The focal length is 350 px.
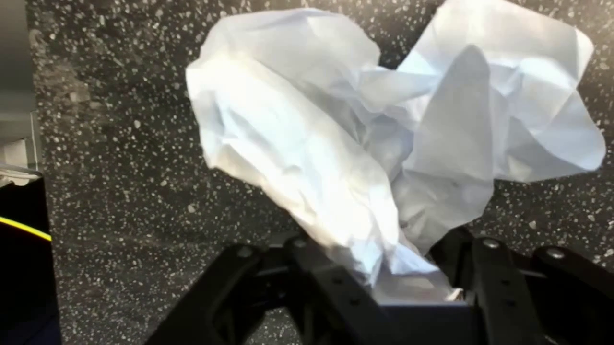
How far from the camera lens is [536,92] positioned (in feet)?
0.41

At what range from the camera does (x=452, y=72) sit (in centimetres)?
12.7

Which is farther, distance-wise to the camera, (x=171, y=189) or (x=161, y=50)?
(x=171, y=189)

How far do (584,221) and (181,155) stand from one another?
0.20 meters

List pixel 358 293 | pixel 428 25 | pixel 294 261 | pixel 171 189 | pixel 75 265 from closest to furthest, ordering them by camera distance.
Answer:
pixel 358 293 < pixel 294 261 < pixel 428 25 < pixel 171 189 < pixel 75 265

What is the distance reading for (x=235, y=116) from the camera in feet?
0.38

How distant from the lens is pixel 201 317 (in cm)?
8.7

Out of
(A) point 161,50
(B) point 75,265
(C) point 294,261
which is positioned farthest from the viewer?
(B) point 75,265

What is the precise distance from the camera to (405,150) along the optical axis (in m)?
0.13

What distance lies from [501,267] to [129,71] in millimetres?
174

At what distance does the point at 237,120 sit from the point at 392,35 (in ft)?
0.26

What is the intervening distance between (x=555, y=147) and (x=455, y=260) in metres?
0.06

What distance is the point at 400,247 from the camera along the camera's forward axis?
0.12m

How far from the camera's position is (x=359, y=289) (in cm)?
9.2

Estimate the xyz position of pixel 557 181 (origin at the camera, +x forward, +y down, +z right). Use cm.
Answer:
(16.0, 0.3, 11.3)

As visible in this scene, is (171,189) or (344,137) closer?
(344,137)

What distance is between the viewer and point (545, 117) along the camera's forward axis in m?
0.13

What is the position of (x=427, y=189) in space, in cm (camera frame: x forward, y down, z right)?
(13.5, 0.6, 4.6)

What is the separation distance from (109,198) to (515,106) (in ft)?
0.66

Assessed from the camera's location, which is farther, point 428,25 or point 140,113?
point 140,113

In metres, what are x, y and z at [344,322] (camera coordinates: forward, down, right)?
(0.080, 0.034, 0.008)

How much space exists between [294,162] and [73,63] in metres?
0.13

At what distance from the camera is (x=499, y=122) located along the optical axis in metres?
0.13
